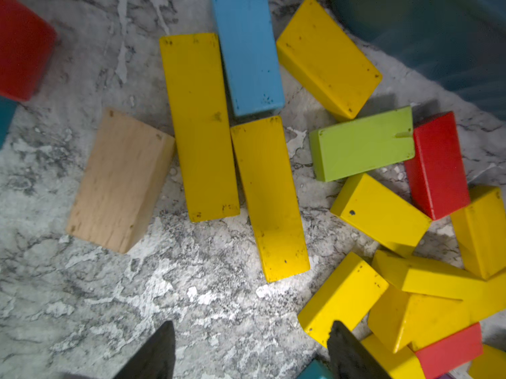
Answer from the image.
shift to point the fingers at the red block near x=436, y=169:
4.6 in to the right, 1.7 in up
end effector tip to the short yellow block near x=367, y=205 distance:
3.8 in
the red block near x=436, y=169 forward distance from tips along the approach axis:
2.8 in
left-right and up-down from the gripper's centerline to the yellow bar near x=191, y=56:
1.1 in to the left, 3.9 in up
the yellow bar near x=191, y=56 offset from fingertips along pointing direction:
2.6 in
